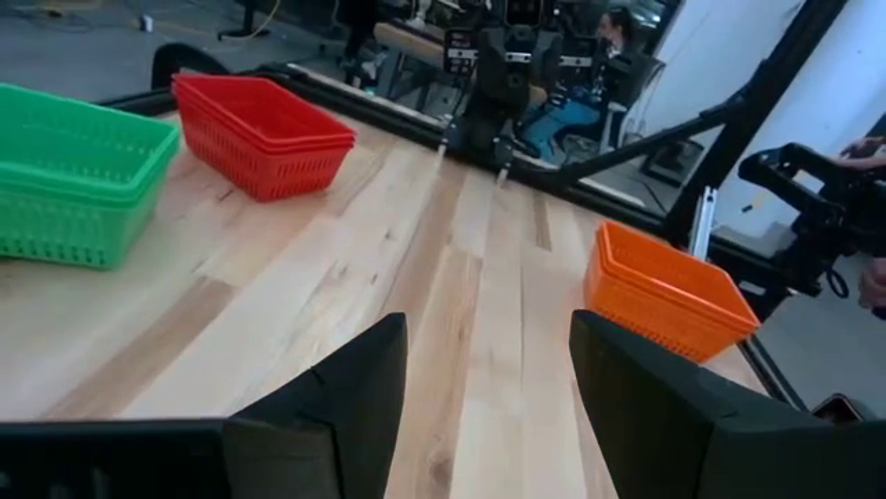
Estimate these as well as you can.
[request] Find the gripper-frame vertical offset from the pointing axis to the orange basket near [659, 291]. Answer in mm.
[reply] 124 millimeters down
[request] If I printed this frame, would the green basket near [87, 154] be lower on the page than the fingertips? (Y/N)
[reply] N
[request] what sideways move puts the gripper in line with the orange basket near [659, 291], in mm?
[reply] 192 millimeters to the right
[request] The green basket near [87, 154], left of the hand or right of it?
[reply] Left
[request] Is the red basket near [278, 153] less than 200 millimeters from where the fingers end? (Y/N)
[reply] N
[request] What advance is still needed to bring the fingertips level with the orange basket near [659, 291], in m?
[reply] Approximately 0.29 meters
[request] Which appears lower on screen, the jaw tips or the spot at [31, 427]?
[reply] The spot at [31, 427]
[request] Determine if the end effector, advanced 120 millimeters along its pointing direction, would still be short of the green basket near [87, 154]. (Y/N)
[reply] Y
